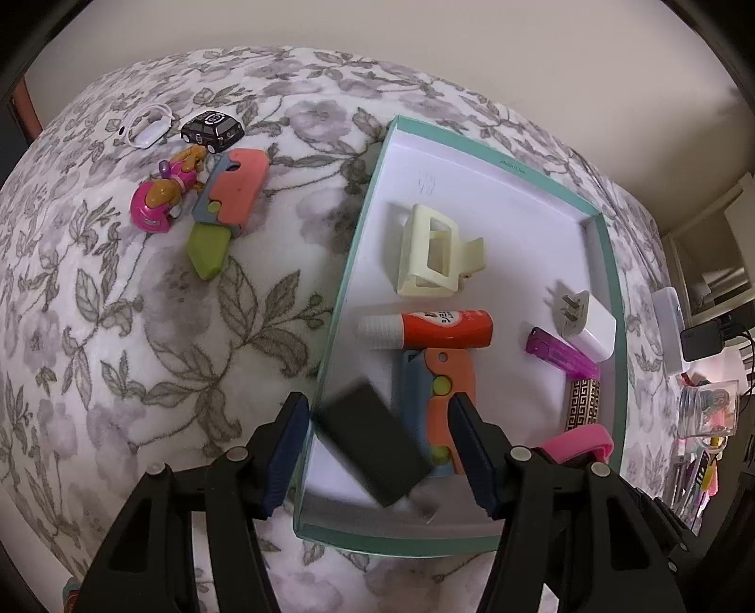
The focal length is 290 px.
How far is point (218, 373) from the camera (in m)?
0.147
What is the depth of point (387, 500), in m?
0.107
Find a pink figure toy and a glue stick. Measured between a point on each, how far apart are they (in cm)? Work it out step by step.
Pink figure toy: pixel (155, 203), depth ≈ 13.6 cm
Glue stick: pixel (428, 328), depth ≈ 15.1 cm
Offset in the image plane ≈ 18.9 cm
Depth offset = 15.1 − 13.6 = 1.5 cm
Straight-line distance = √(offset in the image plane² + depth offset²) = √(18.9² + 1.5²) = 19.0 cm
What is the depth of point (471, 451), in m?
0.085
